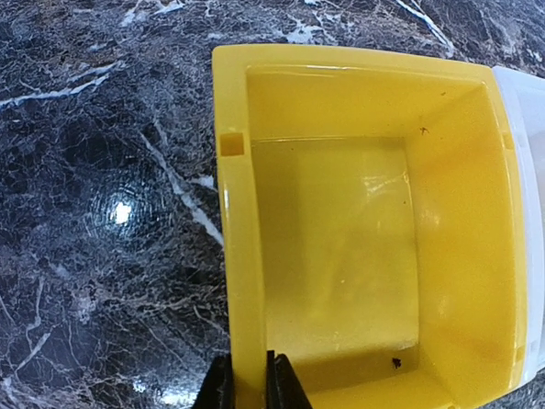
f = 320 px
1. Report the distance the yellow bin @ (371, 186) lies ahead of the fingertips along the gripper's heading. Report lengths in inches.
3.6 in
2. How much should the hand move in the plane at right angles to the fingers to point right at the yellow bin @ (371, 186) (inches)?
right: 2.6 in, then up: 1.1 in
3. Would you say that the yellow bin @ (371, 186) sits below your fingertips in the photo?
no
